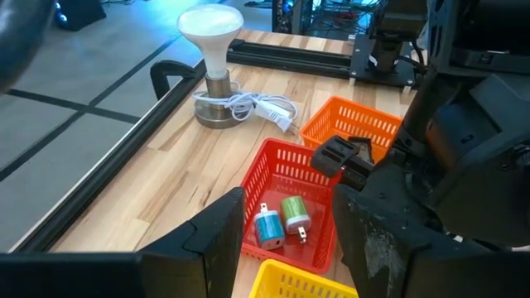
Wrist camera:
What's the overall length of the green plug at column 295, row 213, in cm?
5.4 cm.
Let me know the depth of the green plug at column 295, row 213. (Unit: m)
0.309 m.
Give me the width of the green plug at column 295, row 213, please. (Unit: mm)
29 mm.
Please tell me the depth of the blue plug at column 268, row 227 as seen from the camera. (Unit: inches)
11.7 in.
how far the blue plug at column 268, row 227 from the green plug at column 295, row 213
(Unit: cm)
3.6 cm.
